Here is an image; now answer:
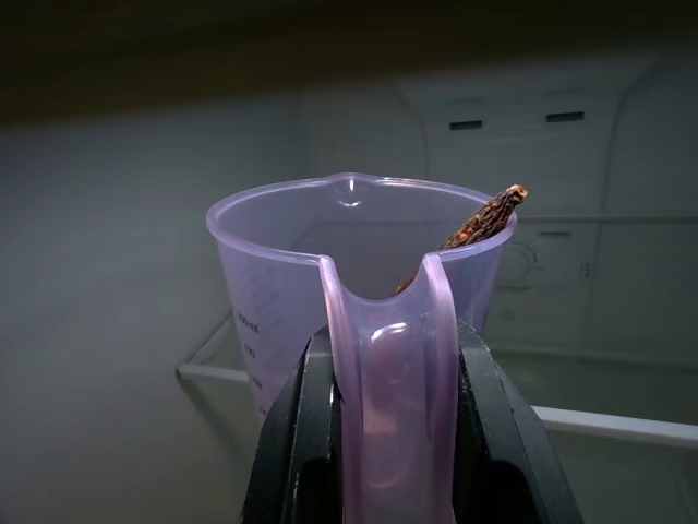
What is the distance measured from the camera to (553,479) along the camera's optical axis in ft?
0.20

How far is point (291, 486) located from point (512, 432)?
3.4 cm

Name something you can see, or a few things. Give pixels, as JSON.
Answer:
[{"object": "purple measuring jug", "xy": [361, 283]}]

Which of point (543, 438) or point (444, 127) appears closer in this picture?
point (543, 438)

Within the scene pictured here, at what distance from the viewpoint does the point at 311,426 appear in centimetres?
6.9

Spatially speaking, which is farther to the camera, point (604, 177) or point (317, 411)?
point (604, 177)

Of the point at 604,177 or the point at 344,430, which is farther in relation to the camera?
the point at 604,177

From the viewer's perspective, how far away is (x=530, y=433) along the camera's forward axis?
0.07 meters

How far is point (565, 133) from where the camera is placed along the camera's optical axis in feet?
1.30

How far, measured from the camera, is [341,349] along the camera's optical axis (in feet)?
0.26

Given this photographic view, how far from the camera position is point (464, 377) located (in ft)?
0.25

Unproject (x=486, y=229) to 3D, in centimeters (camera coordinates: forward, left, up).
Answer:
(11.9, -3.7, 0.7)

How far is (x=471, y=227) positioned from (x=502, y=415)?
6.2 cm

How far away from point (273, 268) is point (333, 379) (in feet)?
0.13

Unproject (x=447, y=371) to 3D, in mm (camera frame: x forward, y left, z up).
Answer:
(79, -17, -20)

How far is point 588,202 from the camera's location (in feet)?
1.36

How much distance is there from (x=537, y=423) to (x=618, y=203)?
0.41 metres

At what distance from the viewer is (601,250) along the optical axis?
421 mm
